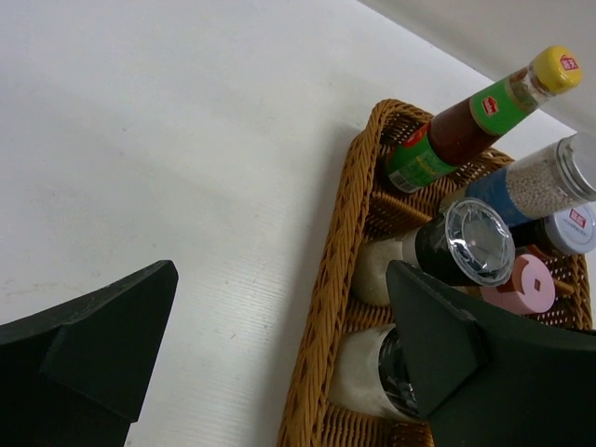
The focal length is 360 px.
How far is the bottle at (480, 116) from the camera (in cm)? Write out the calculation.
Physical span ≈ 4.1 cm
Edges: (467, 98), (496, 139)
Span in the image = √((496 − 467)² + (139 − 98)²) = 50 px
Distance = focal length × physical span / span in the image = 360 × 4.1 / 50 = 29.5 cm
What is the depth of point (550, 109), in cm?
61.8
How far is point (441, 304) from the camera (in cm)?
9.6
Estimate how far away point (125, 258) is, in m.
0.287
